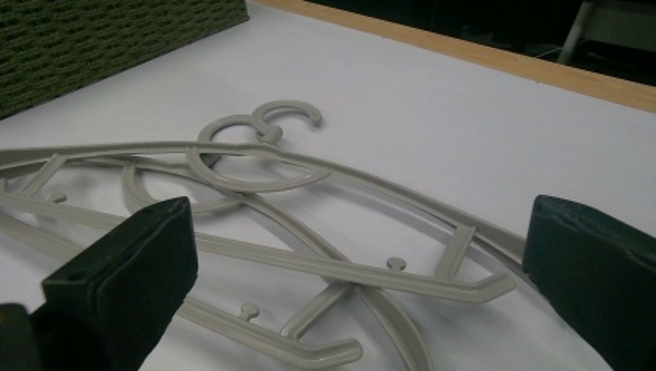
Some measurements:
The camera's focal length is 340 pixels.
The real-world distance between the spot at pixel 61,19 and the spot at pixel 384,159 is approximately 38 centimetres.
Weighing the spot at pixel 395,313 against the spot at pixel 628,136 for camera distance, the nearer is the spot at pixel 395,313.
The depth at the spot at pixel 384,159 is 28 centimetres.
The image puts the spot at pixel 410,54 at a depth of 41 centimetres.
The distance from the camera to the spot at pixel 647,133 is 28 centimetres.
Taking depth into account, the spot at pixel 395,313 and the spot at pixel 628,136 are 27 centimetres apart.
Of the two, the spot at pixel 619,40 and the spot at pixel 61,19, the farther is the spot at pixel 619,40.
